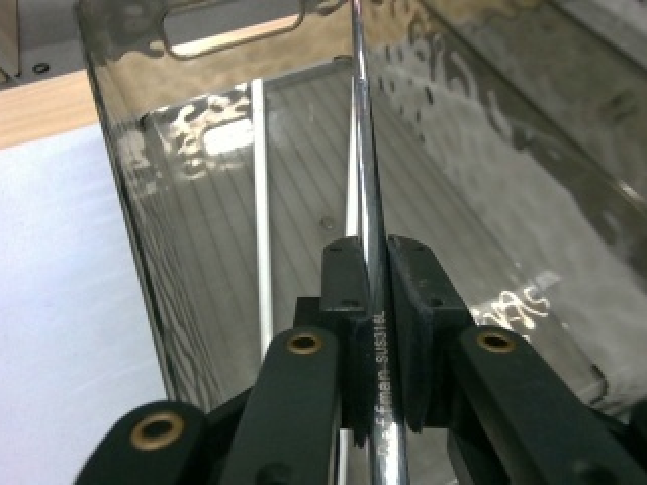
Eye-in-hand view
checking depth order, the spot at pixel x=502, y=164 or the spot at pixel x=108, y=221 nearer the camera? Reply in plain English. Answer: Going with the spot at pixel x=502, y=164.
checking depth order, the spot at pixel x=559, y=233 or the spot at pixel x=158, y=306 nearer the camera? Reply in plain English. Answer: Going with the spot at pixel x=158, y=306.
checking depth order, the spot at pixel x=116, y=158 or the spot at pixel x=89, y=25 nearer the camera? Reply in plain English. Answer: Going with the spot at pixel x=116, y=158.
